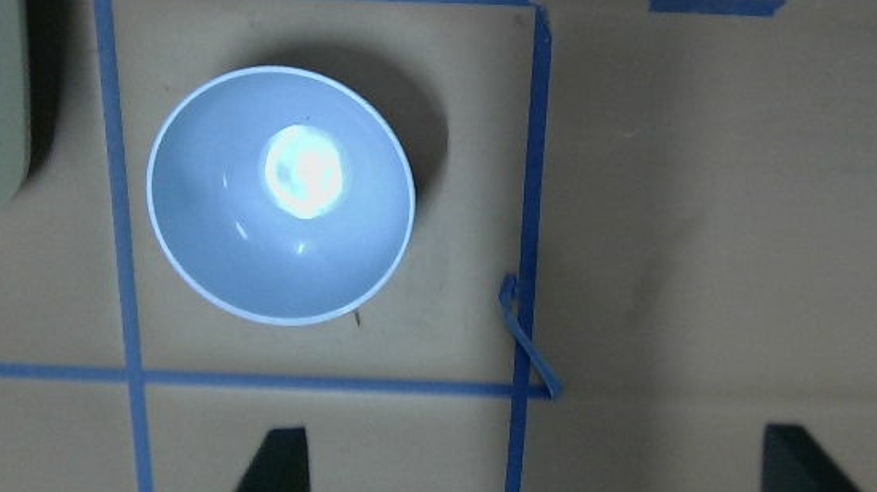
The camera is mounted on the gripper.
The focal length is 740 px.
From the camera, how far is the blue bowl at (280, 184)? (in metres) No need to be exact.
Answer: Depth: 0.43 metres.
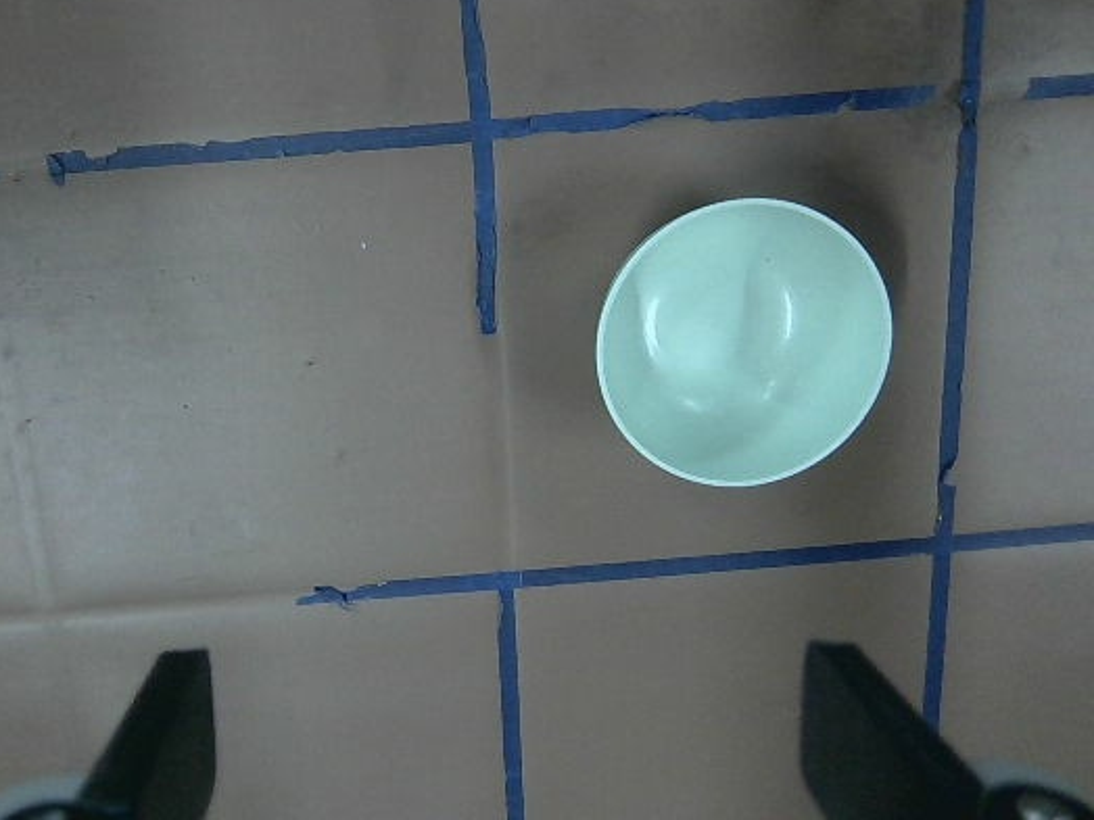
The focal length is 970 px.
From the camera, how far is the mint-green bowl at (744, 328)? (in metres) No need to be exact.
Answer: Depth: 0.49 metres.
